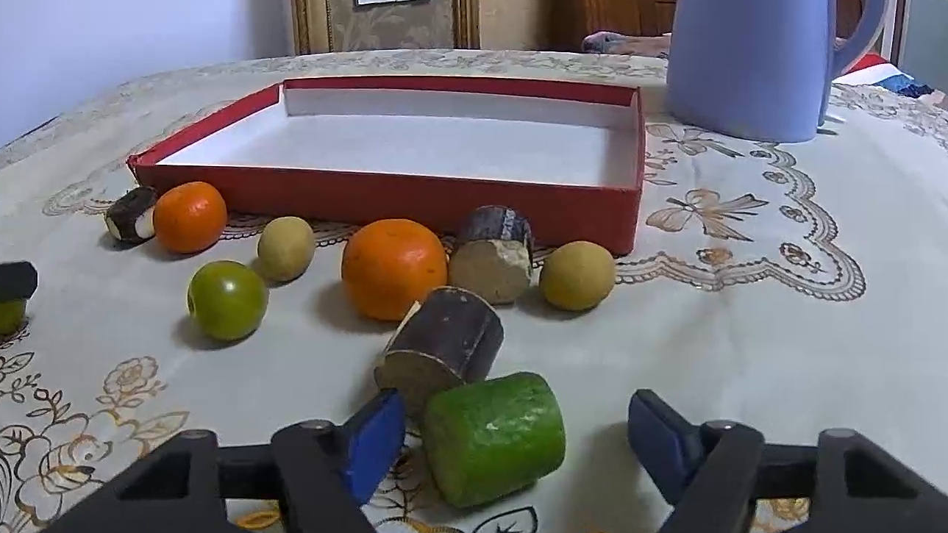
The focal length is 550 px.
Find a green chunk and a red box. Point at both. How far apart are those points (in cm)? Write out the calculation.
Green chunk: pixel (495, 440), depth ≈ 13.2 cm
Red box: pixel (385, 201), depth ≈ 26.9 cm
Difference across the image ≈ 9.7 cm
Depth difference = 26.9 − 13.2 = 13.7 cm
Total distance = √(difference across the image² + depth difference²) = √(9.7² + 13.7²) = 16.8 cm
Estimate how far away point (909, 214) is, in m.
0.304
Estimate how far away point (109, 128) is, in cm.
50.2
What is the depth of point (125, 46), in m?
0.824
